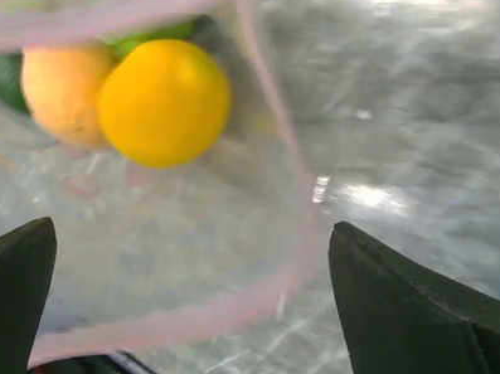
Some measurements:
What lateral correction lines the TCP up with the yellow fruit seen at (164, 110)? Left: 1.6 centimeters
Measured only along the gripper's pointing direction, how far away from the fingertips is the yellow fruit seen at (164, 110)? 9.7 centimeters
